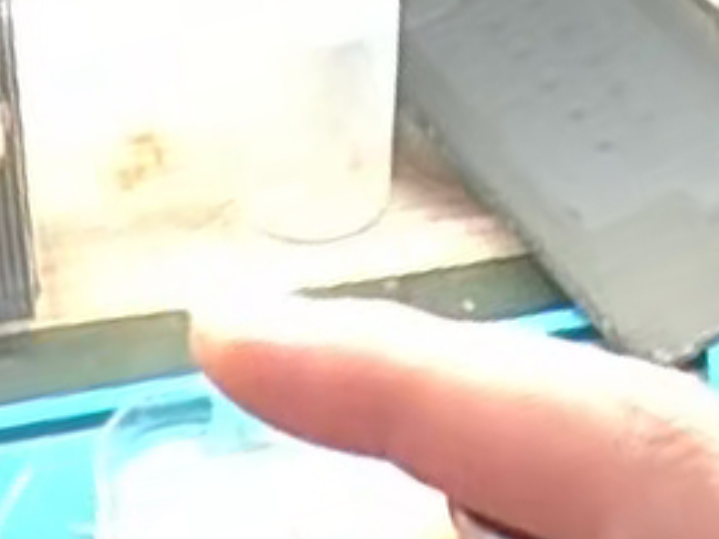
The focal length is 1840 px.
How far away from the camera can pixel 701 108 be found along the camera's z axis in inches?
15.76

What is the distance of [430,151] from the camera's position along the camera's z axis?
1.302 ft

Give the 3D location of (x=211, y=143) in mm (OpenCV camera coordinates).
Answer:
(-31, -26, 385)

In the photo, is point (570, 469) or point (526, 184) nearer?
point (570, 469)

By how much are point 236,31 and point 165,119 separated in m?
0.024

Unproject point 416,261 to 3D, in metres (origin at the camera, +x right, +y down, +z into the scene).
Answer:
(0.012, -0.002, 0.391)

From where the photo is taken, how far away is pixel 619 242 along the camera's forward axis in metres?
0.381

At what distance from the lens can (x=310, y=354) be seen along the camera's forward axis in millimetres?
173

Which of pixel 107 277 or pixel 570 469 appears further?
pixel 107 277

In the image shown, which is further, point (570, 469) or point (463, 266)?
point (463, 266)

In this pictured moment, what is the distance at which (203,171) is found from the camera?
0.387m

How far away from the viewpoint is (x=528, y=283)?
1.258 ft

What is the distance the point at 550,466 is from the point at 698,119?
24.7 centimetres

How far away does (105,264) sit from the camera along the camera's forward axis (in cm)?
38.8

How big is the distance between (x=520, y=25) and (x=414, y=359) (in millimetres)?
253

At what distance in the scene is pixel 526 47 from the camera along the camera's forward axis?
40.9 cm

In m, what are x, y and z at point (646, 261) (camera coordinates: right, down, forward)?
(0.059, -0.002, 0.379)

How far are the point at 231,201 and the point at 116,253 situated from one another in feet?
0.087

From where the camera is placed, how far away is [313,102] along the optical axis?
0.385 metres

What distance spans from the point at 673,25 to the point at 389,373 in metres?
0.258

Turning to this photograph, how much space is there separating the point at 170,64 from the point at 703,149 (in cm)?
11.6
